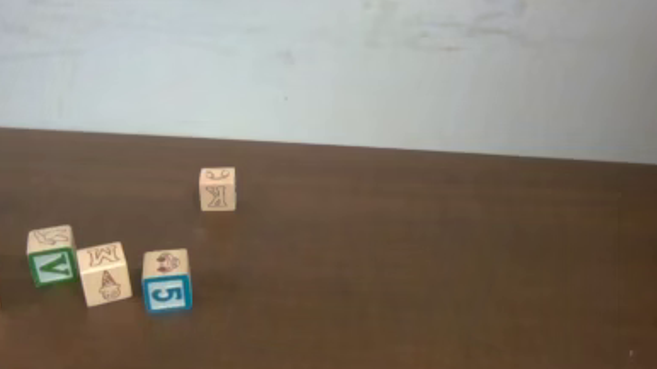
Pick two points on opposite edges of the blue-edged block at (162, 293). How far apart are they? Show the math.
Physical span ≈ 3.1 cm
Edges: (143, 296), (191, 291)
Span in pixels = √((191 - 143)² + (296 - 291)²) = 48 px
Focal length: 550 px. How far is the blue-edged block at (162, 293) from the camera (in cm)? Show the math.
Distance from the camera = focal length · physical span / span in pixels = 550 · 3.1 / 48 = 35.5 cm
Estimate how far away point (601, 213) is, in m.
0.50
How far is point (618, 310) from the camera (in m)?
0.38
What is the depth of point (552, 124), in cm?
58.9
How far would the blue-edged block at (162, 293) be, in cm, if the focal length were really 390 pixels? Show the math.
Distance from the camera = focal length · physical span / span in pixels = 390 · 3.1 / 48 = 25.2 cm
